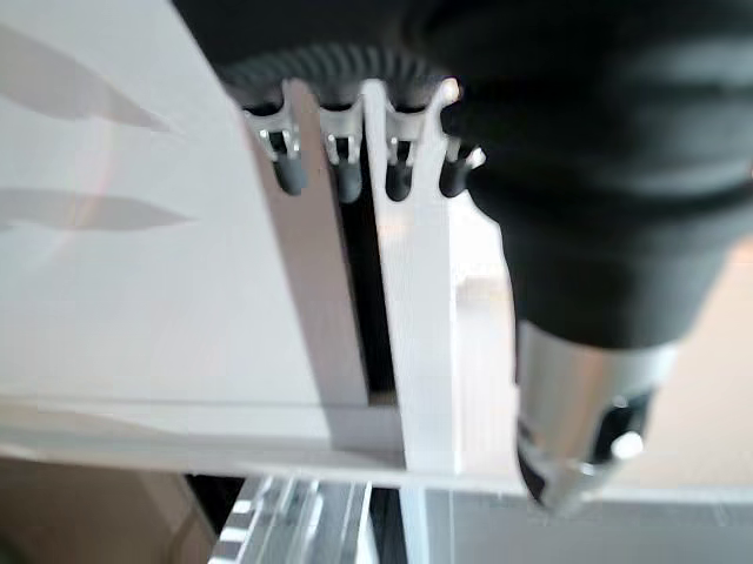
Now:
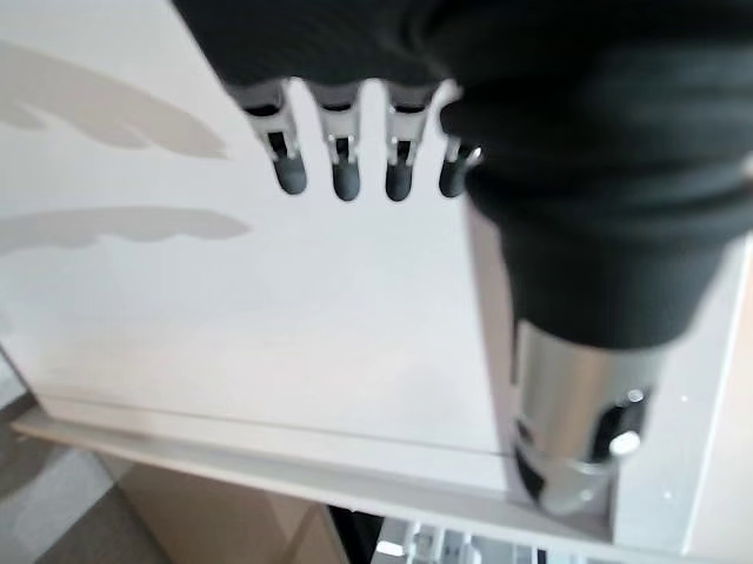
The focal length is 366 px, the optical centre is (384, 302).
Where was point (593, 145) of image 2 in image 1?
on the gripper
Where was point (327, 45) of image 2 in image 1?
on the gripper
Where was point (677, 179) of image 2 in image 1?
on the gripper
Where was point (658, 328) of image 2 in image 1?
on the gripper
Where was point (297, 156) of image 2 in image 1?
on the gripper
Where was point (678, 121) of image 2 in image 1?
on the gripper
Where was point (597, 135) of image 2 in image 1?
on the gripper
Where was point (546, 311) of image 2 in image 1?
on the gripper
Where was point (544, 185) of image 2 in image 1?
on the gripper
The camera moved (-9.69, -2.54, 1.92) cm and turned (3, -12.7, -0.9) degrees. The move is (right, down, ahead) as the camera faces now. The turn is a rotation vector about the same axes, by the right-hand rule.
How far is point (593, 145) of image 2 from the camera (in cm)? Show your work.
Same point in image 1: it moves with the camera, so can't triangulate
Depth by eye ≈ 4.4 cm
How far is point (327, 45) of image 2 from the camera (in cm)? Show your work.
Same point in image 1: it moves with the camera, so can't triangulate
Depth by eye ≈ 6.6 cm
